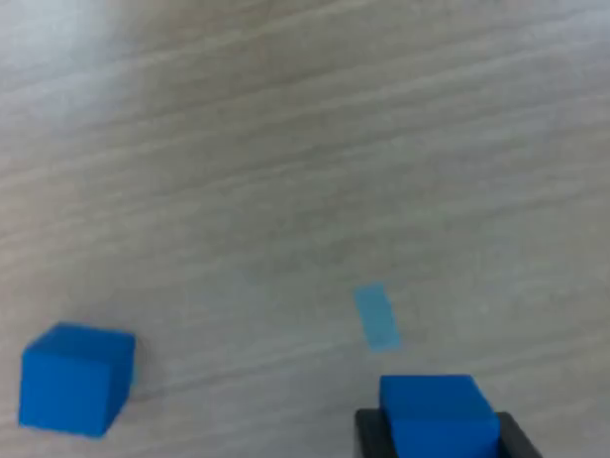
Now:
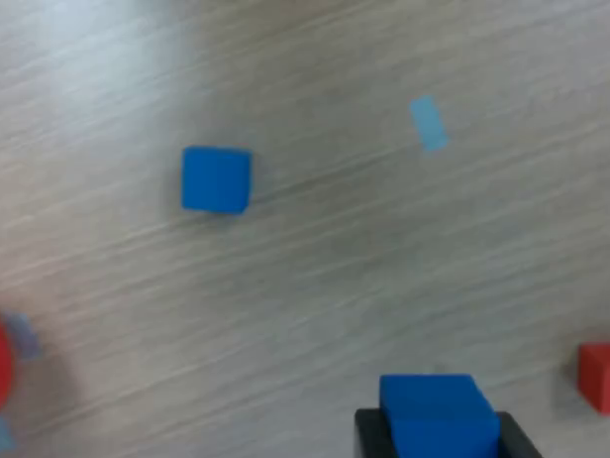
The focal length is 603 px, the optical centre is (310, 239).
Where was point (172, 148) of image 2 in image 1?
[26, 326]
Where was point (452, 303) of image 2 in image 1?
out of view
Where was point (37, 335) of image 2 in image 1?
out of view
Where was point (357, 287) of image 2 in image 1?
out of view
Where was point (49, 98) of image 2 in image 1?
out of view
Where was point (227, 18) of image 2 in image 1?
[107, 168]
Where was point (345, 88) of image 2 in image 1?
[266, 268]
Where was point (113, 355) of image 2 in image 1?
out of view
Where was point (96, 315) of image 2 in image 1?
out of view
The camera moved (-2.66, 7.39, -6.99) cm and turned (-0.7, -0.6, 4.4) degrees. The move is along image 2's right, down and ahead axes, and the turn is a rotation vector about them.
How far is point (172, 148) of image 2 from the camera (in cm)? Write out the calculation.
In image 1: (26, 326)
Lens distortion: small
With the camera's turn undone = (26, 326) rotated by (0.7, 0.6, -4.4) degrees = (41, 339)
Shift in y = 339 - 148 = 191 px
Pixels from centre = 339 - 239 = 100 px
Depth = (focal length · move down - pixels from centre · move ahead) / shift = (603 · 7.39 - 100 · (-6.99)) / 191 = (4456.17 - (-699)) / 191 = 5155.17 / 191 = 27.0 cm
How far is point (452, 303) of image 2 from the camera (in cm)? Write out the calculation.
In image 1: out of view, so can't triangulate
Depth ≈ 29.0 cm
